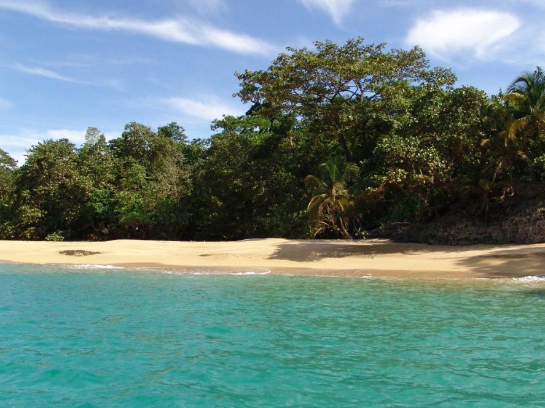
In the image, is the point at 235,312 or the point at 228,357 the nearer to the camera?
the point at 228,357

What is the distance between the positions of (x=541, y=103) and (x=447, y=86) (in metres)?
8.17

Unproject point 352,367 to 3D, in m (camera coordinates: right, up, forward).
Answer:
(1.10, -2.24, 6.66)

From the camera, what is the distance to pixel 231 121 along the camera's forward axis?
4633 centimetres

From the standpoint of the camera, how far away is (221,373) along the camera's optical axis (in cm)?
663

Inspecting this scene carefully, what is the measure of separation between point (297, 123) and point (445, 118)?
35.3 feet

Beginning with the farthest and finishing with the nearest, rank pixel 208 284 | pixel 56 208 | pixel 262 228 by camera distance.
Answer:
pixel 56 208
pixel 262 228
pixel 208 284

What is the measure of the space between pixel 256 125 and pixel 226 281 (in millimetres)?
31157

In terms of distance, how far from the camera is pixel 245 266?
70.3 ft

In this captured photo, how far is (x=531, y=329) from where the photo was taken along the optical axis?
8.49 metres

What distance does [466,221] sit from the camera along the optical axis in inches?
915

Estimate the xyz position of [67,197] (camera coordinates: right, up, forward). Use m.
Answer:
(-14.39, 0.45, 36.03)

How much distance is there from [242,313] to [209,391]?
16.5ft

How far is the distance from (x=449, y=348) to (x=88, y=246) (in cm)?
2490

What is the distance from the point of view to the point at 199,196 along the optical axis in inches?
1289

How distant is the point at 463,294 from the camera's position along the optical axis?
41.9 ft

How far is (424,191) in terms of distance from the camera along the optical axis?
23148 millimetres

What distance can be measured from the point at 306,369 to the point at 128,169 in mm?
33494

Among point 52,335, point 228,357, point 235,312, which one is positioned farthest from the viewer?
point 235,312

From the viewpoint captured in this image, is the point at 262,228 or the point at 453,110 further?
the point at 262,228

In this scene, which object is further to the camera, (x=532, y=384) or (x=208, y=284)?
(x=208, y=284)

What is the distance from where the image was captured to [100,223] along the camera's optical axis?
37036 millimetres

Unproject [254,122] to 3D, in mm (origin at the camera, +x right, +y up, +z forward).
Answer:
(-1645, 7509, 46125)
